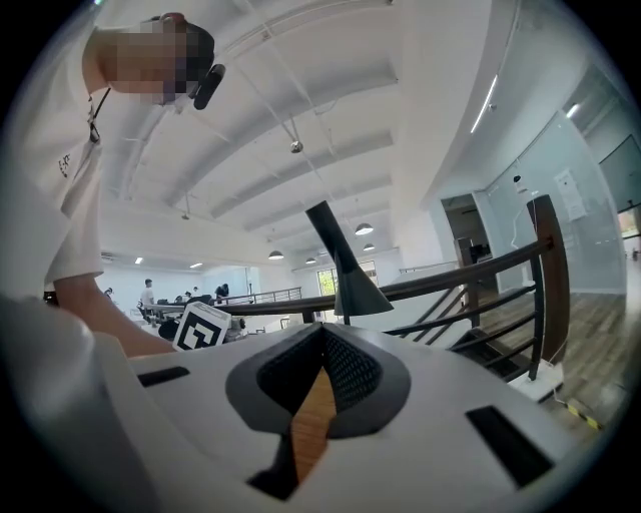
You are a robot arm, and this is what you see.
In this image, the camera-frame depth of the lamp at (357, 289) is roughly 1 ft.
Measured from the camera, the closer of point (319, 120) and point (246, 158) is point (319, 120).
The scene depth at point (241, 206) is 15 ft.
